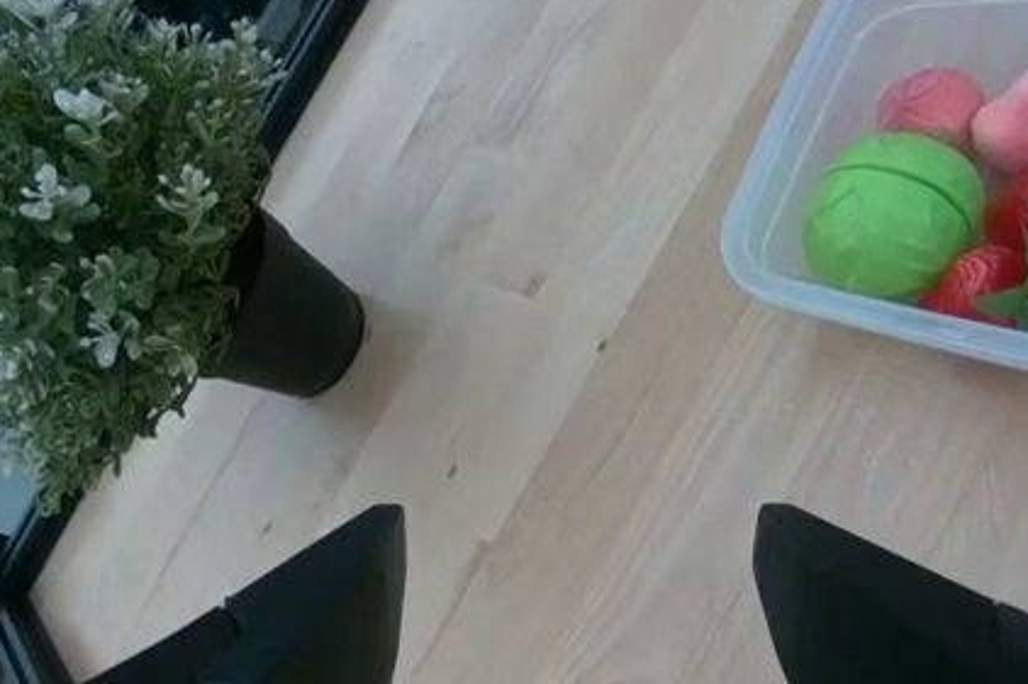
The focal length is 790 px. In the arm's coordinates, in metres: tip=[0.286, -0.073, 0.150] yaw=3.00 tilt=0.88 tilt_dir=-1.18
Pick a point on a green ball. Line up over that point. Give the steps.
Green ball: pixel (895, 215)
Where the gripper would land: (835, 642)
Error right in the image ≈ 0.042 m
Error up in the image ≈ 0.114 m
Image right, in the arm's axes = (cos(yaw), sin(yaw)) = (cos(3.00), sin(3.00)) = (-0.990, 0.141)
Image up, in the arm's axes = (-sin(yaw), cos(yaw)) = (-0.141, -0.990)
Move = error right × image right + error up × image up = 0.042 × (-0.990, 0.141) + 0.114 × (-0.141, -0.990) = (-0.058, -0.107) m
New position = tip + move = (0.286, -0.073) + (-0.058, -0.107) = (0.228, -0.180) m
Length of the move = √((-0.058)² + (-0.107)²) = 0.122 m
Lined up to begin with (within 0.02 m)? 0.122 ≥ 0.02, so no
